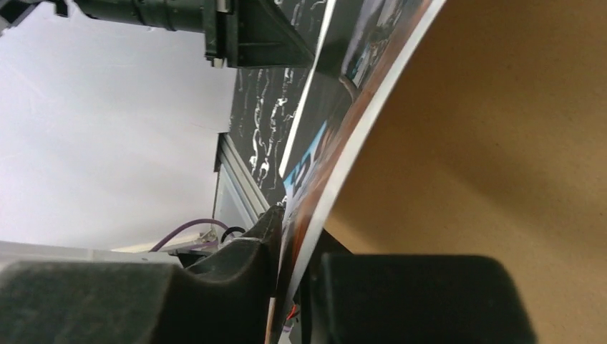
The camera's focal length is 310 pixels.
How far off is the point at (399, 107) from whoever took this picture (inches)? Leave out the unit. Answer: 9.1
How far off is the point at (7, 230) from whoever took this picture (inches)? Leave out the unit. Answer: 20.1
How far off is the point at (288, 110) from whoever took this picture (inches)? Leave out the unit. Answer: 14.6
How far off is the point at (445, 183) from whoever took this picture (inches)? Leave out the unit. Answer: 8.0
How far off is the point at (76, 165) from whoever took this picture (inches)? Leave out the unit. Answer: 19.5
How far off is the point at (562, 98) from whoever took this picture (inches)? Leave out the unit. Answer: 5.8
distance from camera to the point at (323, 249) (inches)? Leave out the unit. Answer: 3.5
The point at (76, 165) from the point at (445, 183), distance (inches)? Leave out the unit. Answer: 21.5
